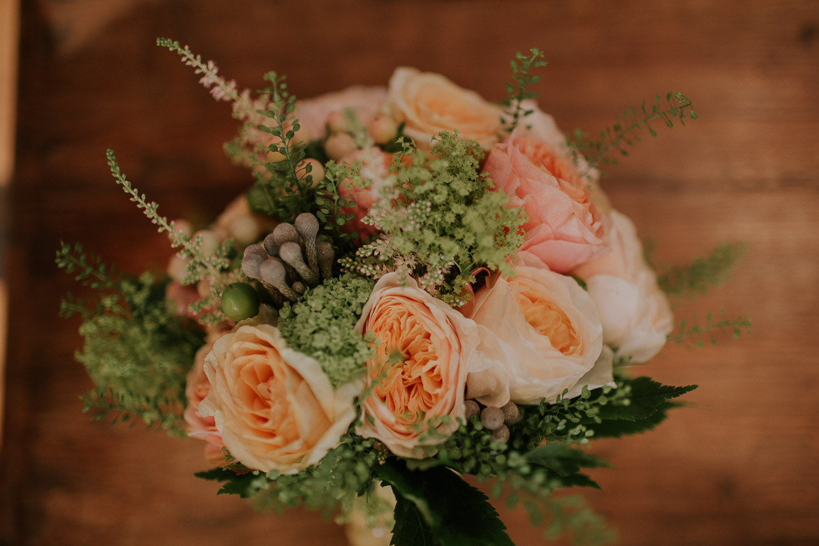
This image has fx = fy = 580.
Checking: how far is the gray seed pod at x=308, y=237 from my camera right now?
Around 27.1 cm
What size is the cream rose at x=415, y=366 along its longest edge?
Around 7.9 cm
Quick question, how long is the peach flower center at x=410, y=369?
Around 5.7 cm
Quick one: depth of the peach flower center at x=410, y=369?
Around 26.7 cm
